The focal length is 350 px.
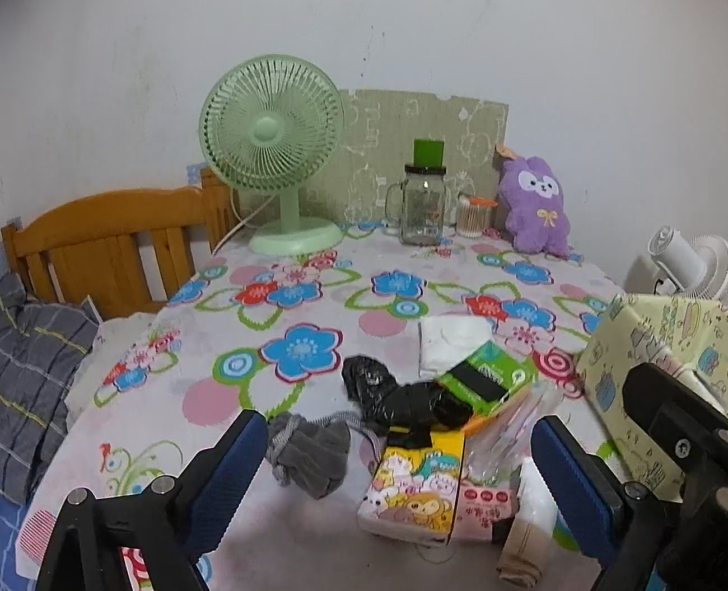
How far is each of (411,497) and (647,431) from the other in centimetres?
13.1

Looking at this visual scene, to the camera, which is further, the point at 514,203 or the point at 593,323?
the point at 514,203

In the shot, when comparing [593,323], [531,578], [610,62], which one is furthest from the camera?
[610,62]

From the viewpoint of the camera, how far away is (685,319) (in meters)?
0.234

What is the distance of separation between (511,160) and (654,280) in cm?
61.2

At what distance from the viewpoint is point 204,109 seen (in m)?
0.413

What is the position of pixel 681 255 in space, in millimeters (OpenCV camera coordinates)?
(720, -110, 535)

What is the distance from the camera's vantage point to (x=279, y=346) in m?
0.342

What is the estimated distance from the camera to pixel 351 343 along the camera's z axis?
346 mm

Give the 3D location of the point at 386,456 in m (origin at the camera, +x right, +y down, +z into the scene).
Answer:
(0.012, 0.097, 0.192)

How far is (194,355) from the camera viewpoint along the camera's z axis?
0.326m

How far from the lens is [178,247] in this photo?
2.334 ft

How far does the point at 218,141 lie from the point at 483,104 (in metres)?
0.505

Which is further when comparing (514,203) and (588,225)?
(588,225)

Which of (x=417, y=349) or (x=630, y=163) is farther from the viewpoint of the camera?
(x=630, y=163)

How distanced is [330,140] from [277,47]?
1.043 ft

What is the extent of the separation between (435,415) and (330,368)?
0.139m

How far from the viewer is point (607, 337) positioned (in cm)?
23.1

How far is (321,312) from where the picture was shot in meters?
0.403

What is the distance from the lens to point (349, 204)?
70.8 cm

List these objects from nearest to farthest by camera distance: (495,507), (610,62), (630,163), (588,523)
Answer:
(588,523) → (495,507) → (610,62) → (630,163)

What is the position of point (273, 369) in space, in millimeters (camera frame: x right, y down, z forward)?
(-85, 68, 310)

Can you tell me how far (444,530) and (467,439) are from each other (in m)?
0.083
